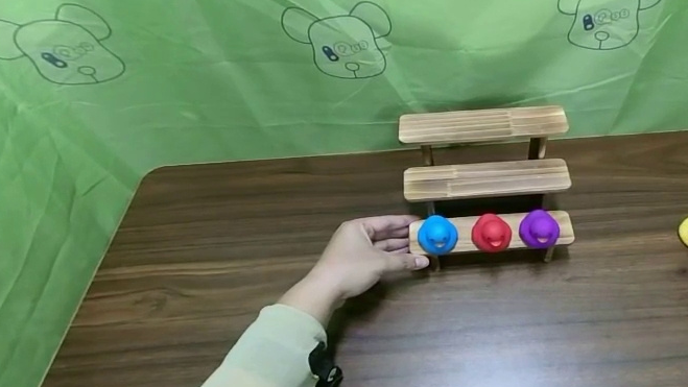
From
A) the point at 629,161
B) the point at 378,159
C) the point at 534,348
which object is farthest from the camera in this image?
the point at 378,159

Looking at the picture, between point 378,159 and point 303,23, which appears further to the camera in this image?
point 378,159

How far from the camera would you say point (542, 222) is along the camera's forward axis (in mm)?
520

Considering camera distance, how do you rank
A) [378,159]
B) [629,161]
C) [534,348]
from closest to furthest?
[534,348] < [629,161] < [378,159]

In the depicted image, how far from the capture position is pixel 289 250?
0.682 metres

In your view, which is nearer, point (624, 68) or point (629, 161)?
point (624, 68)

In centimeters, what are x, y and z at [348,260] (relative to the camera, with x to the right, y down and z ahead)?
(0.6, 7.8, 53.1)

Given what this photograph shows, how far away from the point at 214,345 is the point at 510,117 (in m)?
0.454

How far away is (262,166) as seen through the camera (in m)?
0.816

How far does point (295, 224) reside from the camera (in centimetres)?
71.1

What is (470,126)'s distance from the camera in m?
0.543

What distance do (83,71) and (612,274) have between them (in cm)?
70.1

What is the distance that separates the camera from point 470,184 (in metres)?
0.557

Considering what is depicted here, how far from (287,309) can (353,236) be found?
108 millimetres

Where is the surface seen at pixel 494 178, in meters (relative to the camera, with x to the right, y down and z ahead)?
(0.176, -0.019, 0.556)

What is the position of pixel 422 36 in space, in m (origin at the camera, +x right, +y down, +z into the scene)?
(0.089, -0.205, 0.557)

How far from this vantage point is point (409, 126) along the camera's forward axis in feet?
1.855

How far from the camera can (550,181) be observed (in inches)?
21.16

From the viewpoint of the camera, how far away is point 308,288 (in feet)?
1.694

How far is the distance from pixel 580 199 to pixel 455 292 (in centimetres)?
23.3

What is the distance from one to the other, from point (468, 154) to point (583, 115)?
185mm

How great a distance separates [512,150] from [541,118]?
0.637ft

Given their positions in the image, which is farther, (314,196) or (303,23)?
(314,196)
